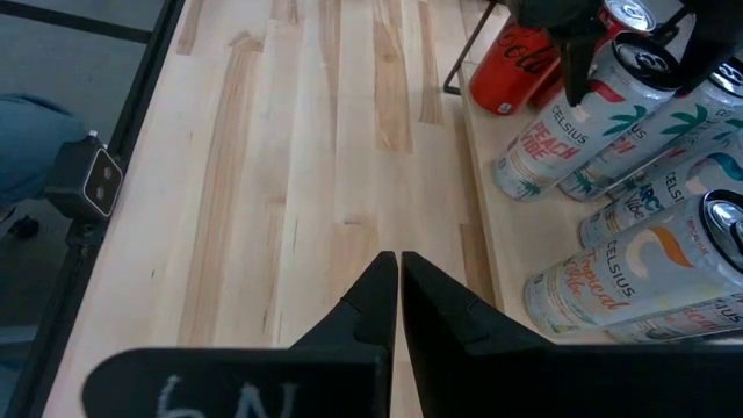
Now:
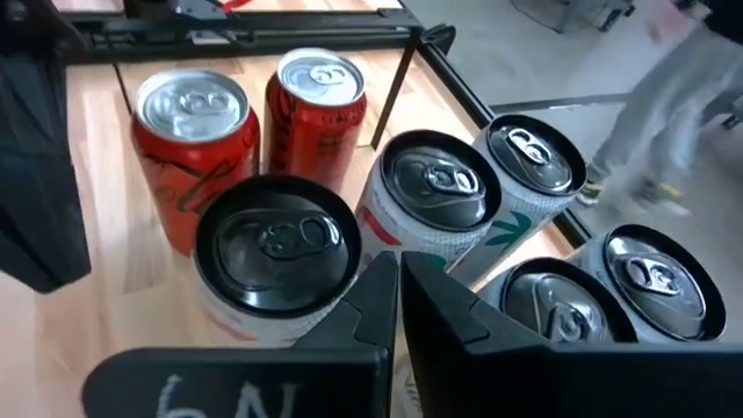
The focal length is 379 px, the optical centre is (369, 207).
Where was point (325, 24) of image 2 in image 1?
out of view
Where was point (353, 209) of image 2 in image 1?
[576, 123]
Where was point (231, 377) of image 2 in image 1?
on the gripper
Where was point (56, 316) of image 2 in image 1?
[385, 117]
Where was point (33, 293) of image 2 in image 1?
[373, 100]
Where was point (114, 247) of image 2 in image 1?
[414, 91]
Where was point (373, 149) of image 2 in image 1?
hidden
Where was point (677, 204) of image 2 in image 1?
out of view
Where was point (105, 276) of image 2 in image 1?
[409, 107]
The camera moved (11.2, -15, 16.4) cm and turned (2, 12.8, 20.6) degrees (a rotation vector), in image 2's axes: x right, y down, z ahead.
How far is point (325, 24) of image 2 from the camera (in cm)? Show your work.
In image 1: out of view, so can't triangulate
Estimated depth ≈ 53.7 cm
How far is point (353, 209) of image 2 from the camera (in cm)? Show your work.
In image 1: (576, 123)
Lens distortion: small
With the camera's turn undone = (576, 123) rotated by (-2, -12.8, -20.6) degrees = (441, 95)
Parallax in y = 95 − 209 = -114 px
Pixels from centre = 95 − 207 = -112 px
Depth = (focal length × move down − pixels from centre × move ahead) / parallax = (379 × (-15) − (-112) × 16.4) / (-114) = (-5685 − (-1836.8)) / (-114) = -3848.2 / (-114) = 33.8 cm
